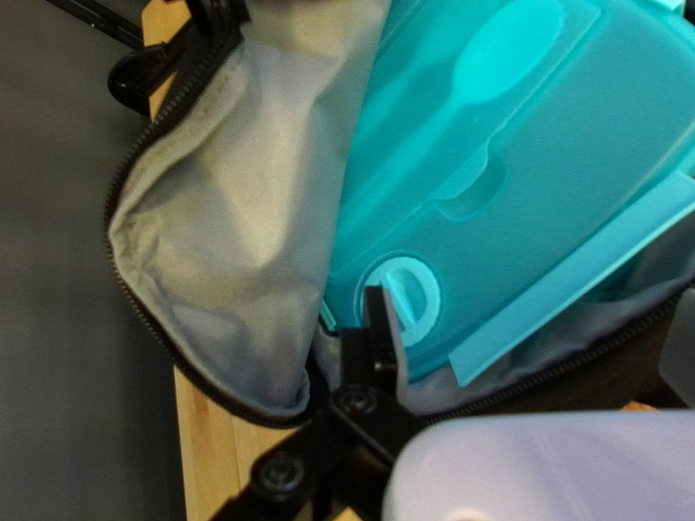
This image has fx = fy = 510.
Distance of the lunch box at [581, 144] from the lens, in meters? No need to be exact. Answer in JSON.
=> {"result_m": 0.20}
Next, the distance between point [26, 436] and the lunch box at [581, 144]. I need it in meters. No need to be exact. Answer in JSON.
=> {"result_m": 0.52}
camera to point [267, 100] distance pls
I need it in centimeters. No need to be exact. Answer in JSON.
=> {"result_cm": 19}
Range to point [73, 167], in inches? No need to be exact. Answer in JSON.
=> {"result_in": 24}
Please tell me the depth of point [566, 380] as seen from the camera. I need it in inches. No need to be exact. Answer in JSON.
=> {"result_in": 7}
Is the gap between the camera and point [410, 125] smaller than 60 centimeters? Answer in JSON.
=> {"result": true}
